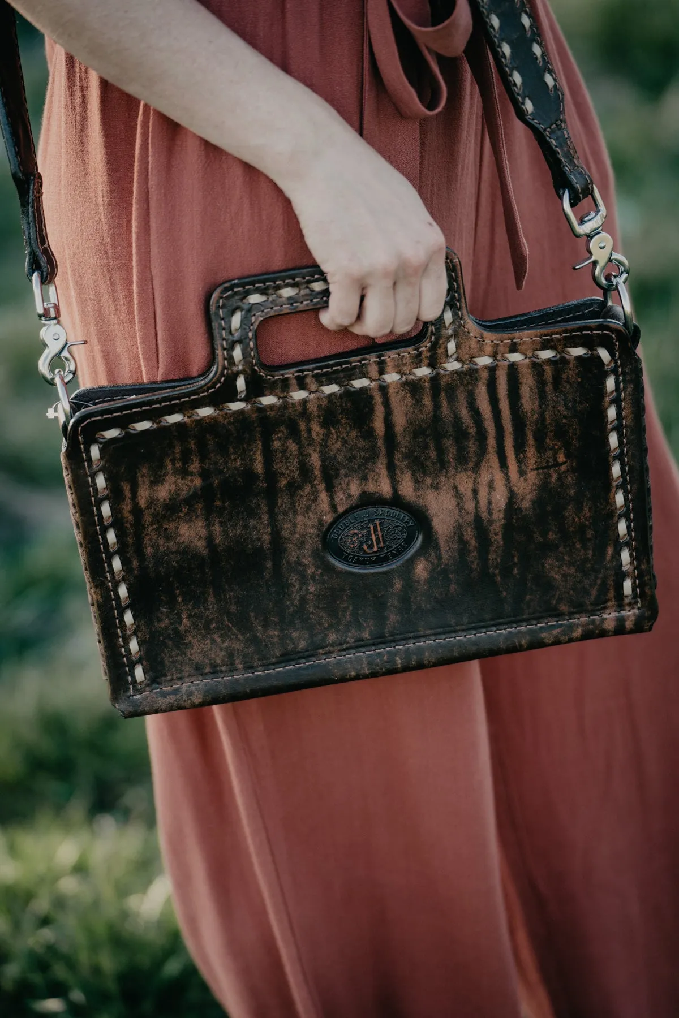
1. I want to know how far the point at column 387, row 41 is from the camera. Round it.
Roughly 74 cm
2. I want to know how far the oval leather logo medallion is from the camera. Round it.
Roughly 79 cm
3. I want to know how far the strap buckle at column 601, row 253 is from the camera. Round it.
Roughly 79 cm
4. I want to know how far the point at column 110, row 198 is from the camera. Round it.
Roughly 79 cm
5. I want to know how far the point at column 160, row 163 is from the camera. Round it.
Roughly 76 cm
6. I want to know how far the point at column 338, row 412 is from the camera. Round it.
Roughly 76 cm
7. If you stretched a string from the strap buckle at column 601, row 253 straight to the oval leather logo medallion at column 373, row 538, how long would it be? Round it.
Roughly 21 cm
